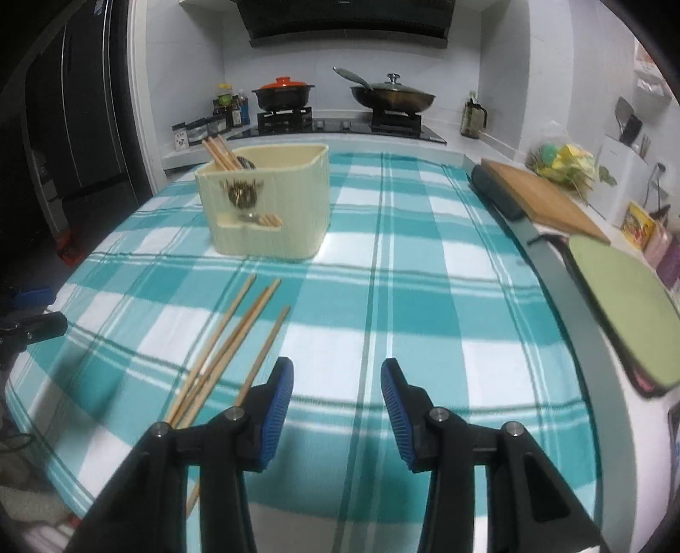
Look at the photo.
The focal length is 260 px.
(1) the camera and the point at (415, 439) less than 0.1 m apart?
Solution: Yes
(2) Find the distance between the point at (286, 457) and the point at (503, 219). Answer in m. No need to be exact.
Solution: 0.53 m
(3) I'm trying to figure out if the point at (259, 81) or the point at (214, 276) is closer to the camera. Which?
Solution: The point at (214, 276)
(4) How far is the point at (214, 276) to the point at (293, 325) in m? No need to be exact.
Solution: 0.14 m
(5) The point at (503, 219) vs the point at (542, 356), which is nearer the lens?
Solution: The point at (542, 356)
